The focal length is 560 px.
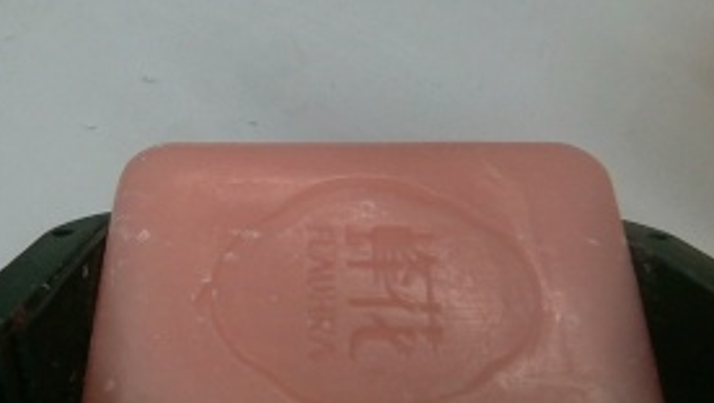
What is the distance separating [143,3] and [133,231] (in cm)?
13.0

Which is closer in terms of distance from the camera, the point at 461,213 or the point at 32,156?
the point at 461,213

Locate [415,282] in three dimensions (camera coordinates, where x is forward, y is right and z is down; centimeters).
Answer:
(7.5, 0.8, 1.1)

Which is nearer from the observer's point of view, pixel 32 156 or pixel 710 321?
pixel 710 321

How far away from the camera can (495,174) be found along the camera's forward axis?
0.277 feet

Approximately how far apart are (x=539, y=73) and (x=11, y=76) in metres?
0.16

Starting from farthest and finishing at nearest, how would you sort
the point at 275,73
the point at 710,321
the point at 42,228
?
the point at 275,73 > the point at 42,228 > the point at 710,321

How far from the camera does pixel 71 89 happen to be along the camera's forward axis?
16.4 cm

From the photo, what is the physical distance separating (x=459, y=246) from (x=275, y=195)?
0.087 feet

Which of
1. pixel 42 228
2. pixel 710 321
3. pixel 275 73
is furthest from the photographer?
pixel 275 73

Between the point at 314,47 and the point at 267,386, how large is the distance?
123mm

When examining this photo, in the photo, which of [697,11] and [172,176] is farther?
[697,11]

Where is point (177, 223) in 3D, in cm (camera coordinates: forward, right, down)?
(7.8, -2.5, 0.3)

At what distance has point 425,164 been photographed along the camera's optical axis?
0.274 ft

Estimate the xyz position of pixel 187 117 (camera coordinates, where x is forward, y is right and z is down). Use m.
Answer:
(0.159, -0.049, -0.024)

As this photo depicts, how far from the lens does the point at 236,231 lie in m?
0.08

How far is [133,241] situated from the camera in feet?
0.25

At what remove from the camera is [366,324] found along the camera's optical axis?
0.237 ft

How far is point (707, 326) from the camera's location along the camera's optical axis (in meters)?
0.07

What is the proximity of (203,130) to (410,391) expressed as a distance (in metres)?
0.11

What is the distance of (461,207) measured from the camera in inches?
3.17

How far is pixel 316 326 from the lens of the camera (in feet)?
0.23
